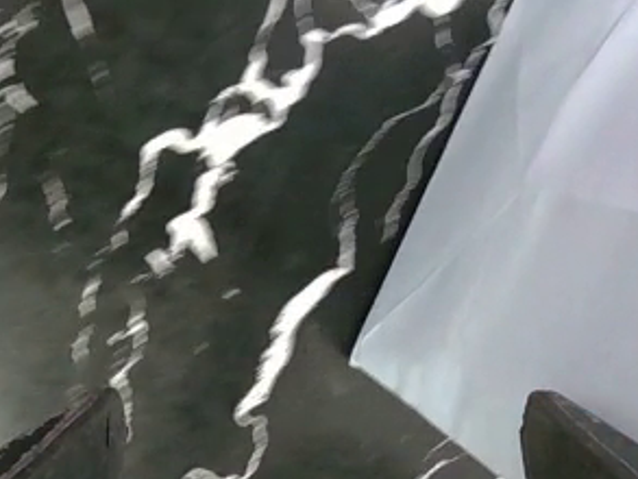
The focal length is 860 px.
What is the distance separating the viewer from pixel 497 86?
22.4 cm

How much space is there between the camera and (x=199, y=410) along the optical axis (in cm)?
22.8

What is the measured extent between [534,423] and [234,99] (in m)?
0.115

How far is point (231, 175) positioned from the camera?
219 millimetres

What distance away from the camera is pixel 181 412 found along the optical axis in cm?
22.6

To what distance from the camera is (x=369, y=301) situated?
0.780ft

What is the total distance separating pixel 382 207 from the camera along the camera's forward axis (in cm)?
23.4

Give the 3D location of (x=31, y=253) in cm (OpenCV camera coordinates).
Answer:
(-6.9, 0.4, 20.7)

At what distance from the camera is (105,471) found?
0.136 metres

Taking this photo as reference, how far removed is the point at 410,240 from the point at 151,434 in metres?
0.087

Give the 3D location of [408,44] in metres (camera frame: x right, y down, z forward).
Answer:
(0.024, -0.051, 0.228)

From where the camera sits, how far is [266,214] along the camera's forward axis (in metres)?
0.224

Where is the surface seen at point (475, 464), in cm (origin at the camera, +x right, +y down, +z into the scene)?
(4.9, 7.0, 26.0)

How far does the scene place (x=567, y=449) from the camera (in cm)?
12.3
